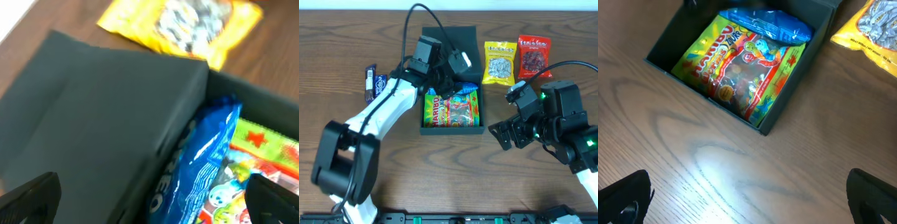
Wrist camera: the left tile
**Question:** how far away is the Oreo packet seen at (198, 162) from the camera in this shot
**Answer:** ~0.162 m

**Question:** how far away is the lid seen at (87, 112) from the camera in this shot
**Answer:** ~0.205 m

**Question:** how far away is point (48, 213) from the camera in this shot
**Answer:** ~0.087 m

